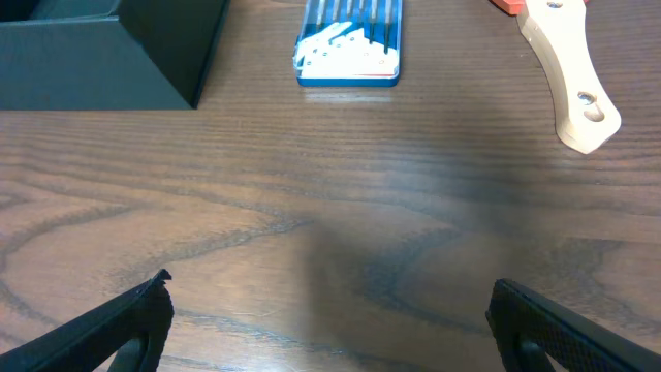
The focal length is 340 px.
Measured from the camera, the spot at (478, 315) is 15.8 cm away.
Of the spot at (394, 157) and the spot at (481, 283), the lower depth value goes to the spot at (481, 283).
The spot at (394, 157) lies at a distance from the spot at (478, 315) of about 9.4 cm.
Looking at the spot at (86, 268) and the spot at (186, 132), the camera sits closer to the spot at (86, 268).
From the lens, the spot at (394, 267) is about 17.2 cm away.
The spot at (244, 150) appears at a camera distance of 21.5 cm.
